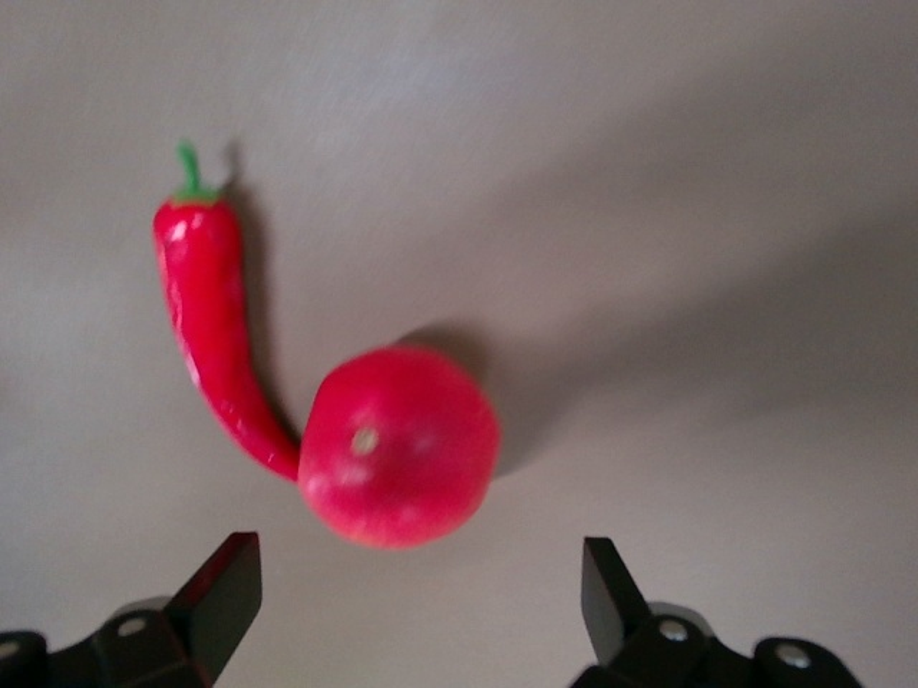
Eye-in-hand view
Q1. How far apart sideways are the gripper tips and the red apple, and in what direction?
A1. Left: 0.9 centimeters.

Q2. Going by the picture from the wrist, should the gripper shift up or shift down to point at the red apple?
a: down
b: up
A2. b

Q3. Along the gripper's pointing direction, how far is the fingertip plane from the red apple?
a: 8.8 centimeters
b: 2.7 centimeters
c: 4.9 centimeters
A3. b

